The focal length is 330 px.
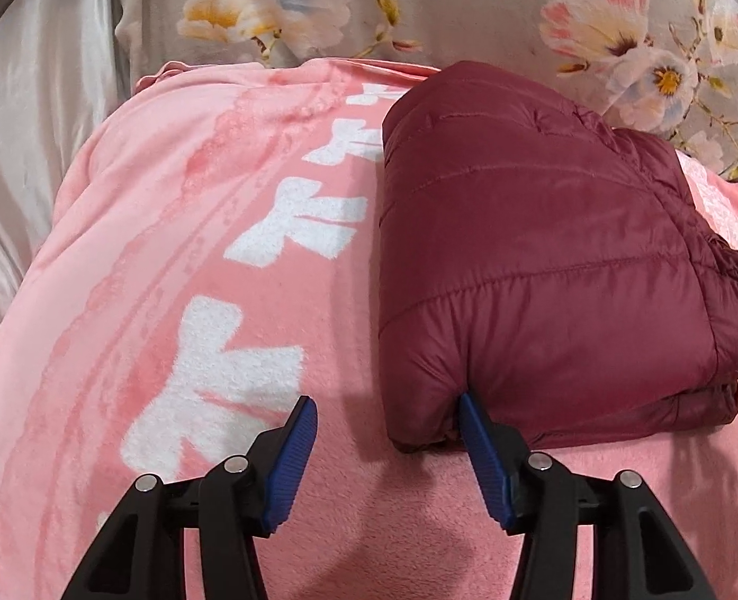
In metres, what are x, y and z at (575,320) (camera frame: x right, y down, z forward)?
(0.072, 0.006, 0.098)

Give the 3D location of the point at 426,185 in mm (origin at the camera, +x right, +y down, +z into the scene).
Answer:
(27, -55, 147)

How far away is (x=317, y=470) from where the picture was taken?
128mm

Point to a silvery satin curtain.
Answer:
[31,130]

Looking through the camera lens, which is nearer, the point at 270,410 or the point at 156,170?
the point at 270,410

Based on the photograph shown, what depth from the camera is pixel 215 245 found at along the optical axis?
230mm

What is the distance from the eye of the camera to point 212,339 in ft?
0.566

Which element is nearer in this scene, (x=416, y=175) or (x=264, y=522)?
(x=264, y=522)

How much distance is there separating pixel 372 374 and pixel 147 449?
0.422ft

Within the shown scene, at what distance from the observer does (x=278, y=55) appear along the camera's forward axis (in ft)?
1.371

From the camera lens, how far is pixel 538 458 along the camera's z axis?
0.227 feet

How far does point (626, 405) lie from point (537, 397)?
42 millimetres

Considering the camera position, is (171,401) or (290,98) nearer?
(171,401)

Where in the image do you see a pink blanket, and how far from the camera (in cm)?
(174, 268), 21.8 cm

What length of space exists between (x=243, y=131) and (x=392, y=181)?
237 mm

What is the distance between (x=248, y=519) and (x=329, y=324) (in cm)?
12.7

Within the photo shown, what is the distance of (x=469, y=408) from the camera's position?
0.321 feet

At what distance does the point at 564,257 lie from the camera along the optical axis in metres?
0.108

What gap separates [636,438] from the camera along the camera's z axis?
4.51 inches

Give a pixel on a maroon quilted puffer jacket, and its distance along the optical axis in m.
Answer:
[534,268], 0.109 m
